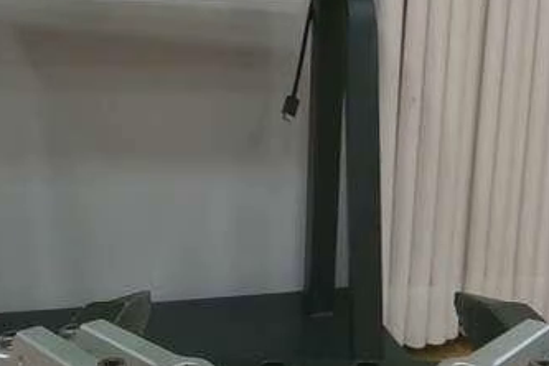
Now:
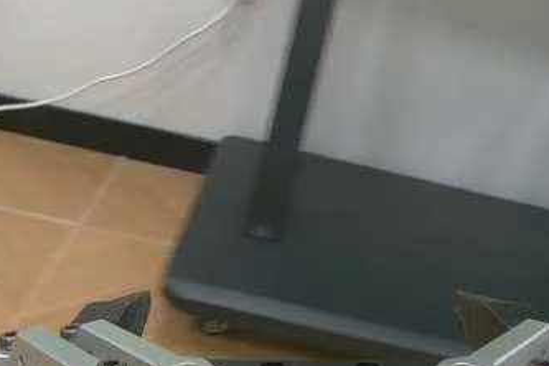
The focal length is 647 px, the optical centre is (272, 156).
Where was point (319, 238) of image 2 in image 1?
out of view
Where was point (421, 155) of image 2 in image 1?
[123, 280]
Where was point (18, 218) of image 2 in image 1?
out of view
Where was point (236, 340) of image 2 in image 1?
out of view
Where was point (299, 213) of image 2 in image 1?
out of view
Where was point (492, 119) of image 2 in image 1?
[177, 228]
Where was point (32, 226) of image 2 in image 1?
out of view
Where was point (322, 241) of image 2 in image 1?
out of view
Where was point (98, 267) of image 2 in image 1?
out of view
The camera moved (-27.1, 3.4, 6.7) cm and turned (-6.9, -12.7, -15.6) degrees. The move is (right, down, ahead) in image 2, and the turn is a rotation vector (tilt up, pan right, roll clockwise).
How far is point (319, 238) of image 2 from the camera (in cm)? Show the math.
Match in image 1: out of view, so can't triangulate
Estimated depth ≈ 75.9 cm
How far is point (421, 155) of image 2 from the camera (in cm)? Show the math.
Match in image 1: (123, 280)
Lens distortion: small
Corrected for the turn = (123, 280) rotated by (6.9, 12.7, 15.6) degrees = (252, 175)
Disparity in x = 252 − 421 = -169 px
Pixels from centre = 252 − 272 = -20 px
Depth = (focal length × move right − pixels from centre × move ahead) ÷ disparity = (647 × (-27.1) − (-20) × 6.7) ÷ (-169) = (-17533.7 − (-134)) ÷ (-169) = -17399.7 ÷ (-169) = 103.0 cm
